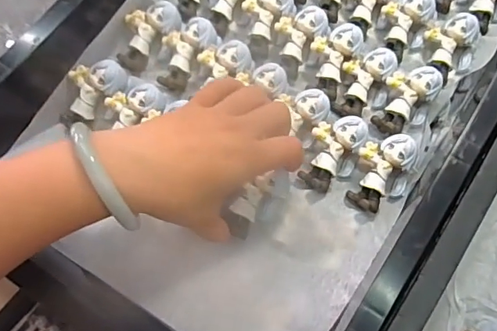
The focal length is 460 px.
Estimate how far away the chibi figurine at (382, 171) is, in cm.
34.2
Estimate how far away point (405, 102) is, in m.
0.348
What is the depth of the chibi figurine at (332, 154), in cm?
34.8
